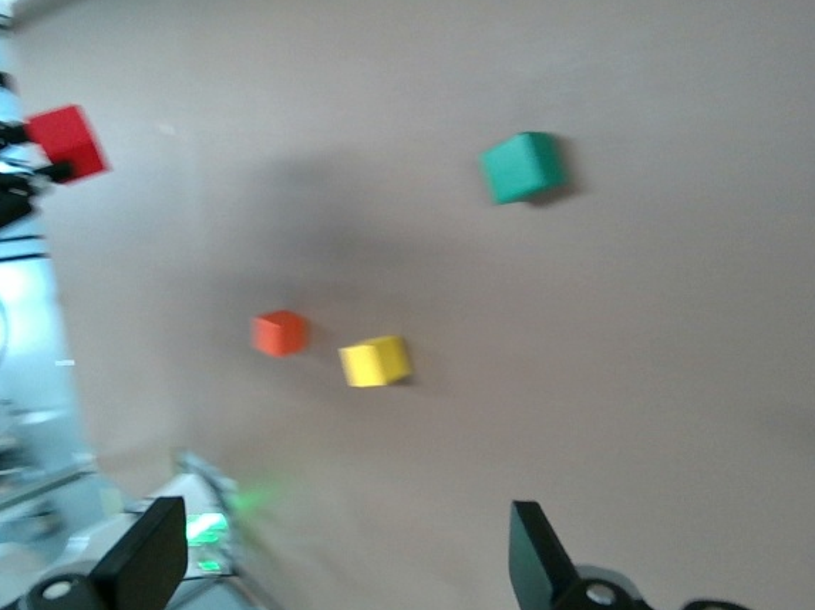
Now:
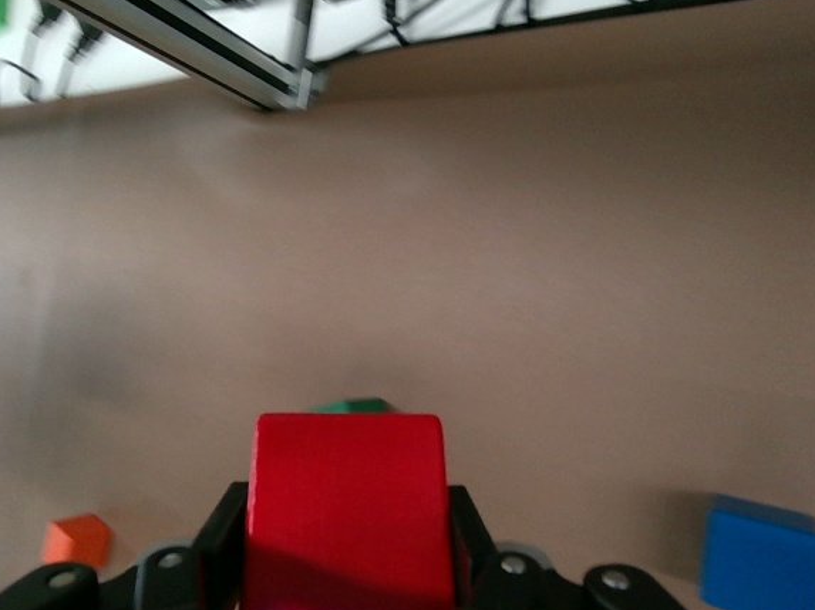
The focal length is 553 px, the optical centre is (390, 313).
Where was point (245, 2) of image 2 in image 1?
out of view
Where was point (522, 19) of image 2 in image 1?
out of view
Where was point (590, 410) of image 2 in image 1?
[773, 83]
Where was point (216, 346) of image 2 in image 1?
[373, 133]
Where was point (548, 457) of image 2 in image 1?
[728, 141]
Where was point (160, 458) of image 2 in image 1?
[337, 248]
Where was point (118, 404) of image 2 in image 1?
[287, 213]
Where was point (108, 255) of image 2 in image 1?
[243, 80]
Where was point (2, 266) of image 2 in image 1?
[140, 123]
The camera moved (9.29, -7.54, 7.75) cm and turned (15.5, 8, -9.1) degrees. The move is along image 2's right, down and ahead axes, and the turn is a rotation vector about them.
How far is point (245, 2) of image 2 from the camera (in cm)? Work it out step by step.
In image 1: out of view, so can't triangulate
Estimated depth ≈ 58.7 cm
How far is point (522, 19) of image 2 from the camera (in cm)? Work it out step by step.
In image 1: out of view, so can't triangulate
Estimated depth ≈ 42.3 cm
